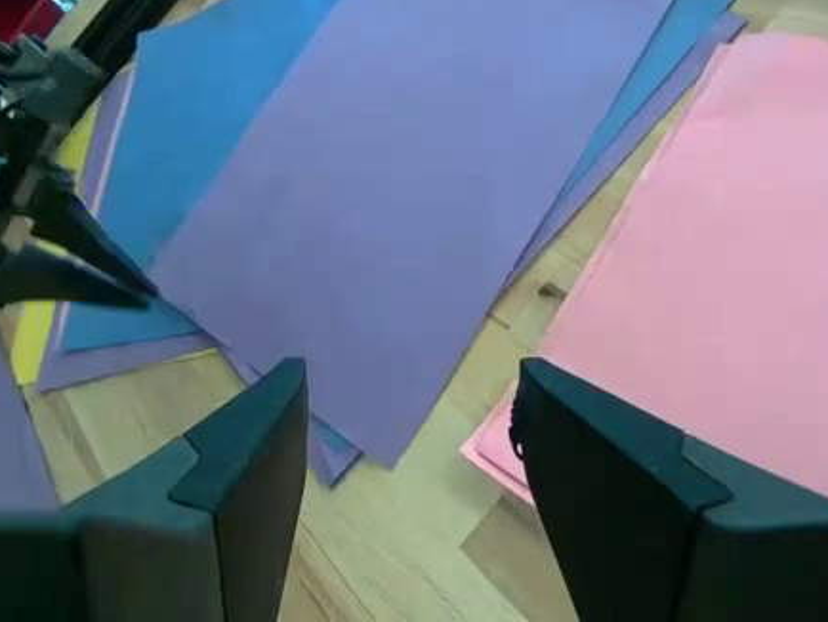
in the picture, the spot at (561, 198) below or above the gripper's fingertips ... above
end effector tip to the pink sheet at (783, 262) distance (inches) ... 8
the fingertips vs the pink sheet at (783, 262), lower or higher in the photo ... lower
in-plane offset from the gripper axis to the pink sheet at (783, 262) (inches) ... right 6, down 1
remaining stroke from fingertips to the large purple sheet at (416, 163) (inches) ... 11
